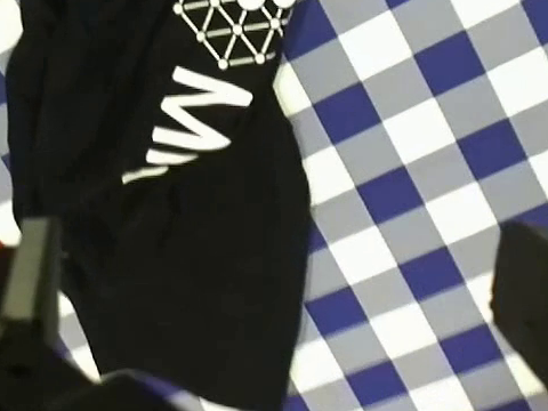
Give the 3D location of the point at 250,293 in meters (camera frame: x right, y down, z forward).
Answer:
(-0.023, 0.079, 0.764)

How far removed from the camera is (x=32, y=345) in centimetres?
11.1

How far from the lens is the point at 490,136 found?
728 mm

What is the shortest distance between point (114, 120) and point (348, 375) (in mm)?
325

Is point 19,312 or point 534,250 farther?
point 534,250

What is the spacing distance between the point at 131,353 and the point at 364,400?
0.720 ft

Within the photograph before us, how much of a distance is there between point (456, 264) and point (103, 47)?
0.36m

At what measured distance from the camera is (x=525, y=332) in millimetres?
165

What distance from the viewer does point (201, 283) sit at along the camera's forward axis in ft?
2.48

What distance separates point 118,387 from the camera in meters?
0.10

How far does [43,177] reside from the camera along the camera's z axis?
0.69m

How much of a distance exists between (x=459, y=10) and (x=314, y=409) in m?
0.38

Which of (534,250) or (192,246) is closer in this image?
(534,250)

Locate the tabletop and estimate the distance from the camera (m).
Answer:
(436, 182), 0.742 m

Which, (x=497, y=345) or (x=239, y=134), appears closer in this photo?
(x=239, y=134)

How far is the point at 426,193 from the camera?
2.445 ft

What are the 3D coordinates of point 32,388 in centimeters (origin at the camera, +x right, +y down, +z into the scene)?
(-3.0, 2.3, 10.1)

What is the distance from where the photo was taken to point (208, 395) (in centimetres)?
80.1

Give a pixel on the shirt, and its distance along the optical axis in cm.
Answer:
(175, 271), 75.1 cm
